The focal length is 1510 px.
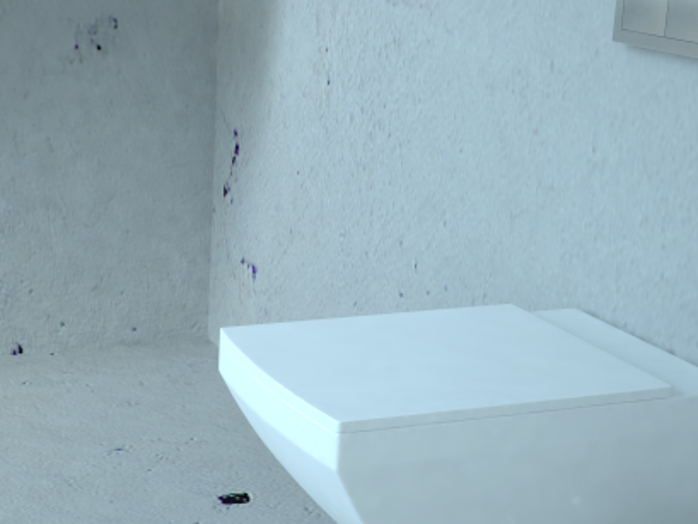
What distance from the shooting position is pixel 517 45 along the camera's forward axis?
1835 millimetres

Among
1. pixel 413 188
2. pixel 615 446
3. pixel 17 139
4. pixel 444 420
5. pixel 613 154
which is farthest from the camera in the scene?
pixel 17 139

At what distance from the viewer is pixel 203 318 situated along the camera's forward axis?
2825 mm

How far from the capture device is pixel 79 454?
224 cm

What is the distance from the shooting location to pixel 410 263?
2107 mm

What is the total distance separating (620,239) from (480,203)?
29 centimetres

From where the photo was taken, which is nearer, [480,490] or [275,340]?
[480,490]

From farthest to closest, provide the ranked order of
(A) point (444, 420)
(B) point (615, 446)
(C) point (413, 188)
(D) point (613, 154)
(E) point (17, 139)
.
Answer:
(E) point (17, 139), (C) point (413, 188), (D) point (613, 154), (B) point (615, 446), (A) point (444, 420)

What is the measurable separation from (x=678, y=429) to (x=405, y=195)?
0.70 m

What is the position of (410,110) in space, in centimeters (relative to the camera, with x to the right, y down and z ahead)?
(8, -21, 208)

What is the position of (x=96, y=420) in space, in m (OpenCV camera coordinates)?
(-0.40, 0.25, 2.39)

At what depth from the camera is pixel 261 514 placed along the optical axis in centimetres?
208

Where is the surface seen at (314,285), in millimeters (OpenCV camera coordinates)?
(-55, 38, 2394)

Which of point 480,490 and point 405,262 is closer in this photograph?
point 480,490

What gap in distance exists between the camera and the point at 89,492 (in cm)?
211

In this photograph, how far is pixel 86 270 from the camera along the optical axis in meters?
2.69

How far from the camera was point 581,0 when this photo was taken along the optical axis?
172cm

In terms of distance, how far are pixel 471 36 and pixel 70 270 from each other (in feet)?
3.41

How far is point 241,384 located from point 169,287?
1.30m

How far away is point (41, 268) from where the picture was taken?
8.72ft

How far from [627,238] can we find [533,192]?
184 mm

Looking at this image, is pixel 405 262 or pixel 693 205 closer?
pixel 693 205

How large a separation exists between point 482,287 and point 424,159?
21 cm
